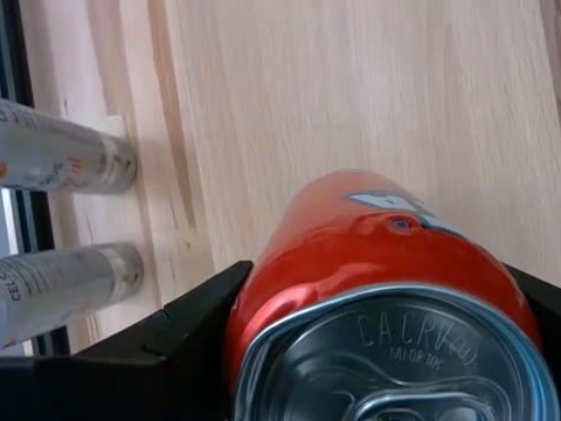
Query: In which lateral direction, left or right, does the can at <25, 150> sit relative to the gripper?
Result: left
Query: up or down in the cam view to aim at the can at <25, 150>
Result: up
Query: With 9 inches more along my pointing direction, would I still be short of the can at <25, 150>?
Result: no
